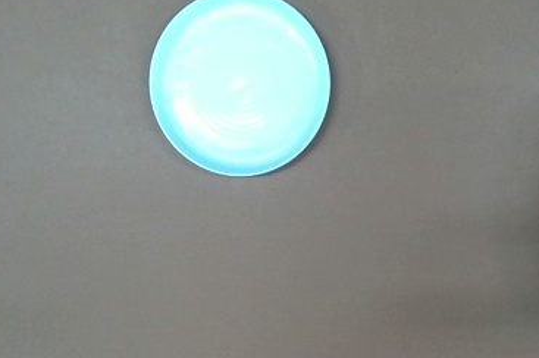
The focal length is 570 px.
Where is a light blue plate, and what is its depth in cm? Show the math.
Pixel: (241, 72)
Edge pixels: (150, 82), (329, 82)
Size in pixels = 329 - 150 = 179 px
Real size ~ 18.4 cm
Distance from the camera = focal length * real size / size in pixels = 570 * 18.4 / 179 = 58.6 cm
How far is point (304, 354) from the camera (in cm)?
63.4
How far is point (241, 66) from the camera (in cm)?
58.5
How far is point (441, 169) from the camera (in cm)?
59.9
